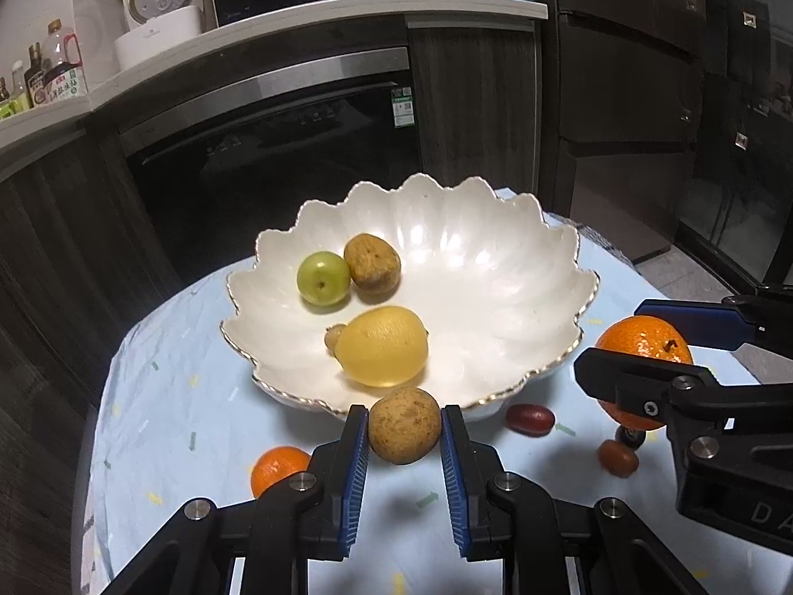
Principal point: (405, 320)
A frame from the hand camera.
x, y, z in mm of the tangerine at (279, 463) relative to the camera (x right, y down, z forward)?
(-72, 80, 185)
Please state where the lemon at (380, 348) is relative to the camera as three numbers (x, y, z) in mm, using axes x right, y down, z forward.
(-14, 14, 218)
